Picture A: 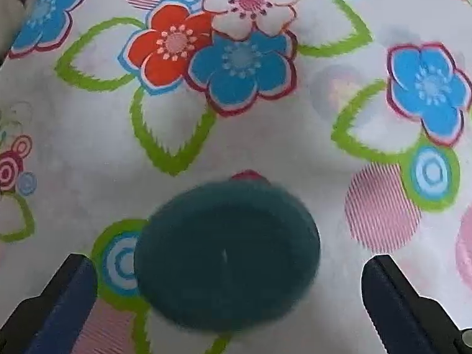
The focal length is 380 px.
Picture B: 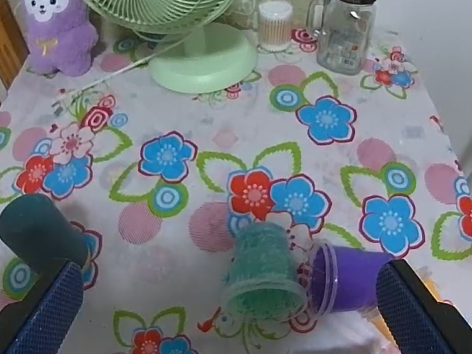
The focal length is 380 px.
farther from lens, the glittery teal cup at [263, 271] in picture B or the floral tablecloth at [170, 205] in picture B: The floral tablecloth.
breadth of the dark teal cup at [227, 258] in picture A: 6.3 cm.
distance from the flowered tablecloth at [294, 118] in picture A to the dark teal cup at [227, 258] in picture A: 14.5 cm.
